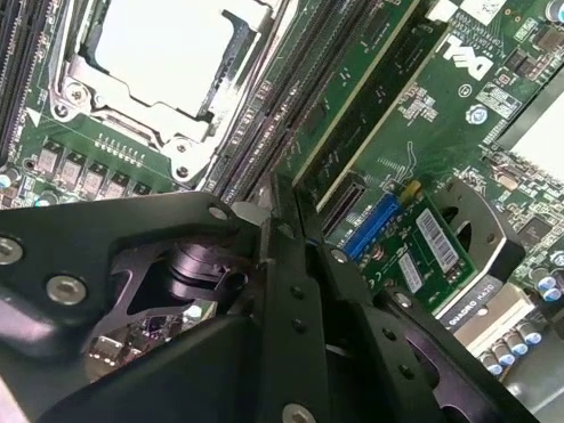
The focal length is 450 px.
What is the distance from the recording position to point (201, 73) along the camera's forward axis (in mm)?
171

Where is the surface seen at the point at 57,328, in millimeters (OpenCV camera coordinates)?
(-34, 18, 65)

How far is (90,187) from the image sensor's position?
19.7 cm

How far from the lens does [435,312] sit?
14.6 cm

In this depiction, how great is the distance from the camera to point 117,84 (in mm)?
173

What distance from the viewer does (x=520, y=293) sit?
222 millimetres

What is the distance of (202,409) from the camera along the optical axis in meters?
0.067

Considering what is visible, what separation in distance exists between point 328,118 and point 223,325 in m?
0.109

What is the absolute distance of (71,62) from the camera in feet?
0.555

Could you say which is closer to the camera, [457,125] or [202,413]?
[202,413]

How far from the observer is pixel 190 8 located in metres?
0.160

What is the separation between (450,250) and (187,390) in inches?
4.36

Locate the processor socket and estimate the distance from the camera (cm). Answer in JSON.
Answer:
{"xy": [175, 35], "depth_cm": 16.4}

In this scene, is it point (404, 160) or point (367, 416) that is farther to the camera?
point (404, 160)

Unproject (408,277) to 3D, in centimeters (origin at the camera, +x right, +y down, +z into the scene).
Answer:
(4.5, 2.4, 16.6)

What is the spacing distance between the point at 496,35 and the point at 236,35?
0.096m

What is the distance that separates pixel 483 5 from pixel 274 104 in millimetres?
83

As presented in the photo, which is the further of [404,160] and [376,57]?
[404,160]
